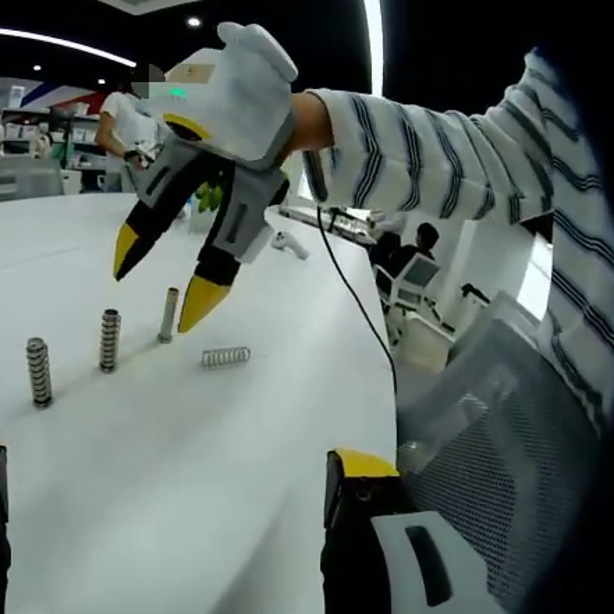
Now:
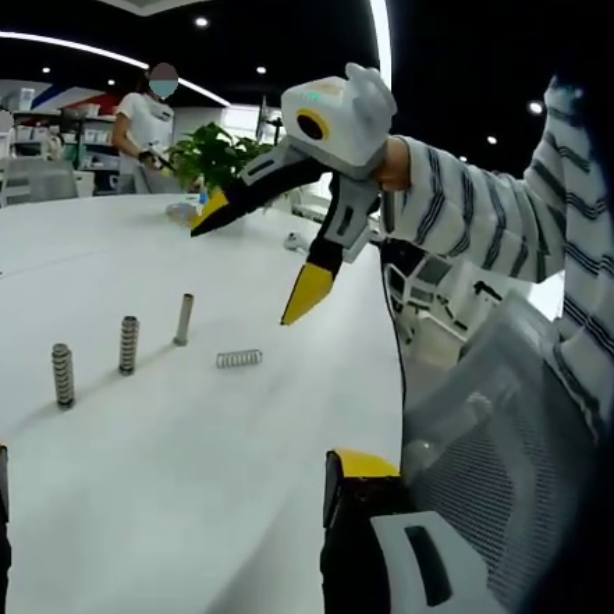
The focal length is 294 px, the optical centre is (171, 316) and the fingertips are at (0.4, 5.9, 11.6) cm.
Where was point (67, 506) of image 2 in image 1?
[52, 503]
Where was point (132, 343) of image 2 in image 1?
[114, 338]
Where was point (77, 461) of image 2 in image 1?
[55, 462]
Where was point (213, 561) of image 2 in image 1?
[211, 561]
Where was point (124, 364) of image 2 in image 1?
[105, 361]
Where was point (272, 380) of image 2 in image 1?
[260, 378]
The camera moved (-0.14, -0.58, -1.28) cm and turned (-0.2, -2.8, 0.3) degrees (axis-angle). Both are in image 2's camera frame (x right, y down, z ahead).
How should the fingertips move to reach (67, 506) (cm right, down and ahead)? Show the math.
Same point in image 1: (52, 503)
Lens distortion: too large to triangulate
Depth ~ 15.0 cm
Right of the camera ~ -6.6 cm
Down from the camera ~ 12.1 cm
From the fingertips = (right, down, depth) - fingertips = (-6.6, 12.1, 15.0) - (0.4, 5.9, 11.6) = (-7.0, 6.2, 3.4) cm
Is that point where the fingertips would close? no
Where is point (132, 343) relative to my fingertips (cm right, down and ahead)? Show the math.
Same point in image 1: (114, 338)
Lens distortion: small
Without the rotation = (114, 338) rotated by (0.2, 2.8, -0.3) degrees = (129, 337)
Disparity in y = 337 - 343 = -6 px, too small to triangulate
Depth ~ 25.5 cm
Right of the camera = (x - centre x) * depth / focal length = (132 - 171) * 25.5 / 294 = -3.4 cm
Down from the camera = (y - centre y) * depth / focal length = (343 - 316) * 25.5 / 294 = 2.3 cm
From the fingertips = (right, down, depth) - fingertips = (-3.4, 2.3, 25.5) - (0.4, 5.9, 11.6) = (-3.8, -3.6, 13.9) cm
Is that point where the fingertips would close? no
